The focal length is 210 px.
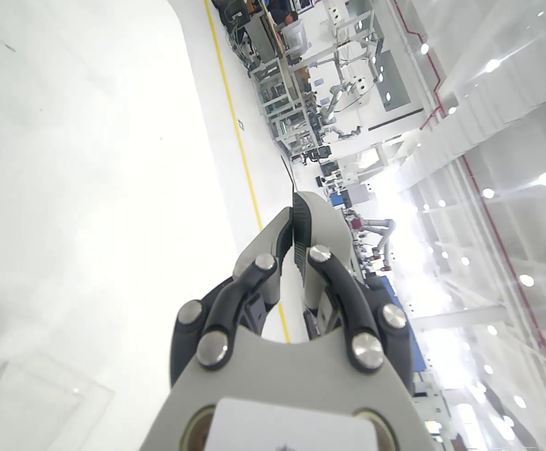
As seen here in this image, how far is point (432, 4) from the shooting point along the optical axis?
3.48m

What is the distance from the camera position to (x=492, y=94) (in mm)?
2699

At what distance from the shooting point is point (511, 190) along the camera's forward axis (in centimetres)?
332.1

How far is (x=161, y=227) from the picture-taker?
40.2 cm

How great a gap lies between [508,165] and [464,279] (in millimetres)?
3165

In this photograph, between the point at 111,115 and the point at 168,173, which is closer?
the point at 111,115

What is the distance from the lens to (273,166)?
138.30 inches

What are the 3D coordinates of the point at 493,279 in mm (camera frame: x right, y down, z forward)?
(4896, 1168, 4172)

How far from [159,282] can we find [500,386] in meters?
8.20

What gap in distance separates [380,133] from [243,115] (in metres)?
4.28

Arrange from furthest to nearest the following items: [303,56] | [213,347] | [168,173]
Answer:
[303,56]
[168,173]
[213,347]

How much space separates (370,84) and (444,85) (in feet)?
5.75

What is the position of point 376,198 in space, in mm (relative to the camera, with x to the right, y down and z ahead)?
(3294, -858, 6008)

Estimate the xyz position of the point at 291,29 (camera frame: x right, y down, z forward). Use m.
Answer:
(0.351, -3.572, 3.315)

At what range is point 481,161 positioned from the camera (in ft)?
12.12

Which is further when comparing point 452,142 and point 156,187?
point 452,142

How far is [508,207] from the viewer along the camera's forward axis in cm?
348.9

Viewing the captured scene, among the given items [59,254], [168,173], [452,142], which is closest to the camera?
[59,254]

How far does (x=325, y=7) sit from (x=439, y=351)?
29.574 feet

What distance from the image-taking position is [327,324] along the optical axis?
0.08 m

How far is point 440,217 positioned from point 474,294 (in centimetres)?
200.1

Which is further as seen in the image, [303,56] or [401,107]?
[401,107]

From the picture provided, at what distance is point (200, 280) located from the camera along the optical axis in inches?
18.13
